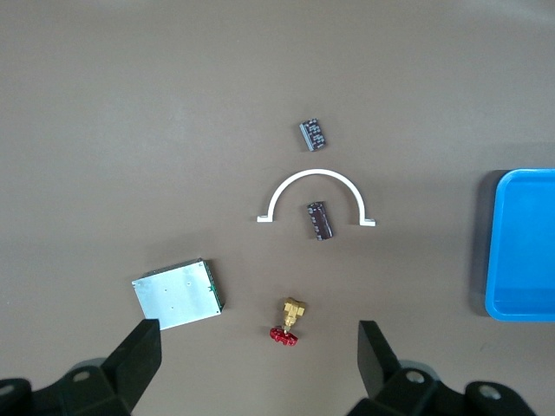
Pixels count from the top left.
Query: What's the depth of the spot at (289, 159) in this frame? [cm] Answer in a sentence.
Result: Seen from the camera, the spot at (289, 159) lies at a depth of 57.1 cm.
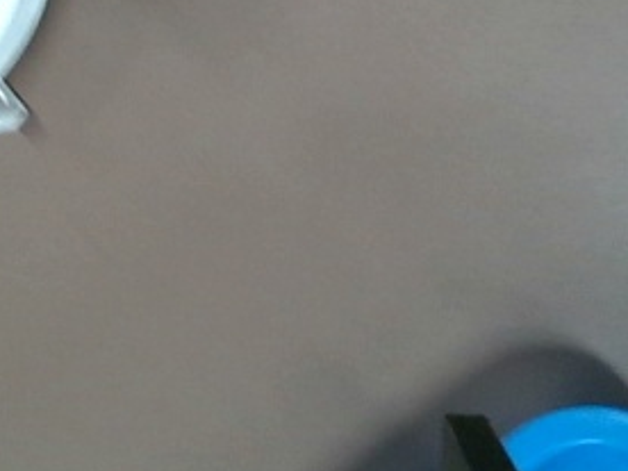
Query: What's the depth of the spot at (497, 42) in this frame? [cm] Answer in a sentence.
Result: Seen from the camera, the spot at (497, 42) lies at a depth of 30.5 cm.
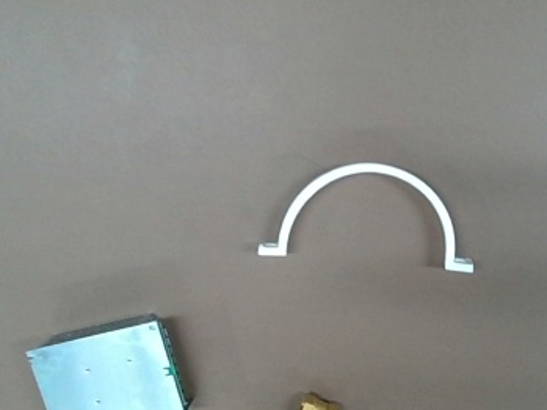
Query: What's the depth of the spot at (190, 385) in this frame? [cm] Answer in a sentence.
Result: Seen from the camera, the spot at (190, 385) lies at a depth of 60.7 cm.
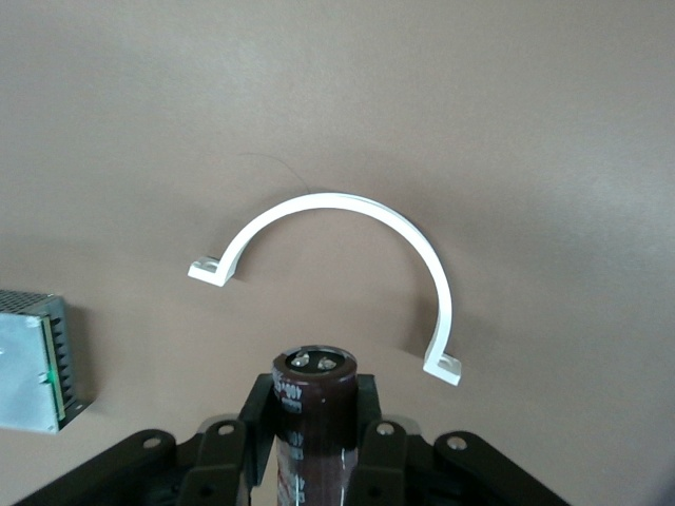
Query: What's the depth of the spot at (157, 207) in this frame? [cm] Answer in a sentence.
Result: Seen from the camera, the spot at (157, 207) lies at a depth of 29.1 cm.
